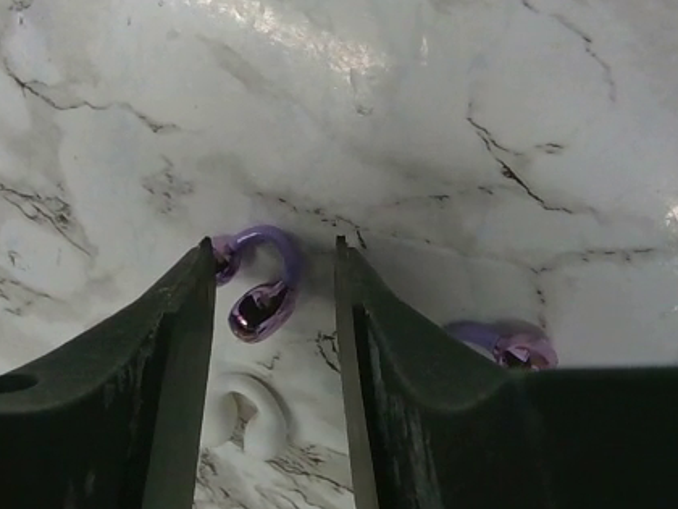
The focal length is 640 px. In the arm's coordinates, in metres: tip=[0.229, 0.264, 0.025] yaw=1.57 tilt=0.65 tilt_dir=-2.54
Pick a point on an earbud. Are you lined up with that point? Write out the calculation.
Earbud: pixel (265, 307)
Where the gripper would land if it went straight down: (291, 243)
Gap right in the image: about -0.004 m
Gap up in the image: about -0.014 m
Image right, in the arm's axes = (cos(yaw), sin(yaw)) = (cos(1.57), sin(1.57)) = (0.001, 1.000)
Image up, in the arm's axes = (-sin(yaw), cos(yaw)) = (-1.000, 0.001)
Move = gap right * image right + gap up * image up = -0.004 * (0.001, 1.000) + (-0.014) * (-1.000, 0.001) = (0.014, -0.004) m
Goal = tip + move = (0.229, 0.264) + (0.014, -0.004) = (0.243, 0.260) m
Distance to move = sqrt(0.014^2 + (-0.004)^2) = 0.015 m
Lined up (within 0.02 m)? 0.015 < 0.02, so yes
